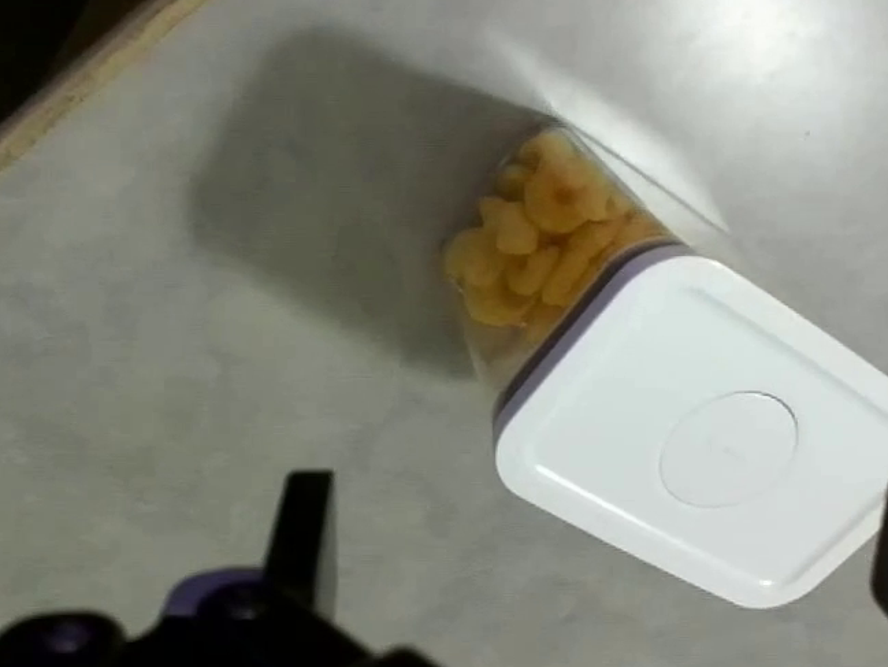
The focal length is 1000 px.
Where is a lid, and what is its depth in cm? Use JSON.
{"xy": [709, 436], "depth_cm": 35.6}
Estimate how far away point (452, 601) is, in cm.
61.2
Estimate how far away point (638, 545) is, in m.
0.38
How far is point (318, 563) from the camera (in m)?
0.13
